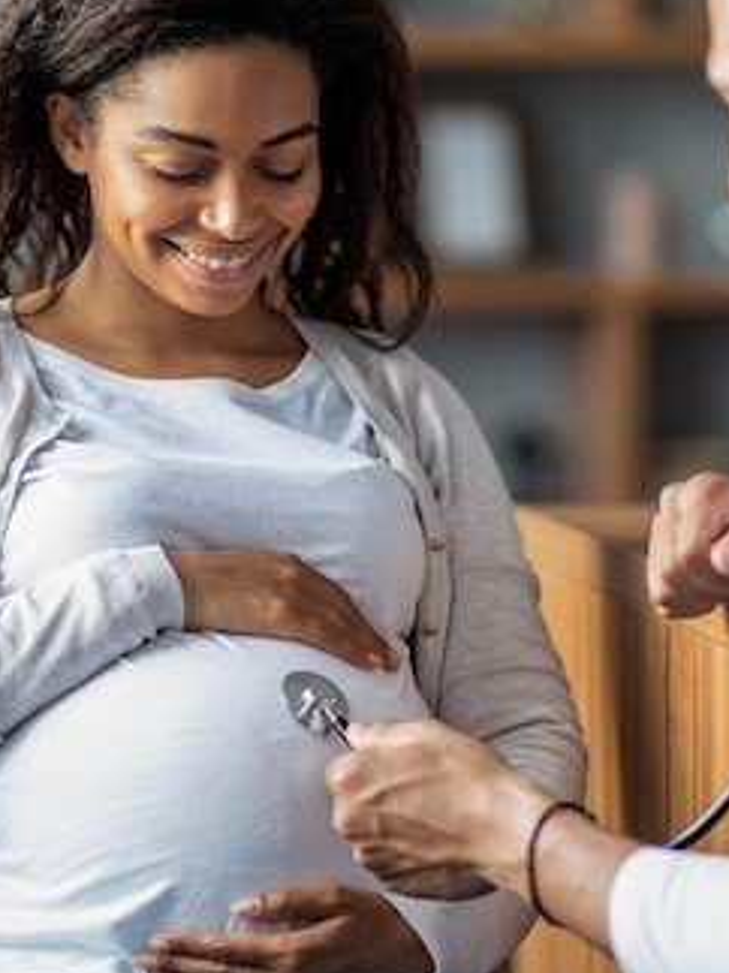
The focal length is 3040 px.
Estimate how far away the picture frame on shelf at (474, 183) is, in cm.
538.3
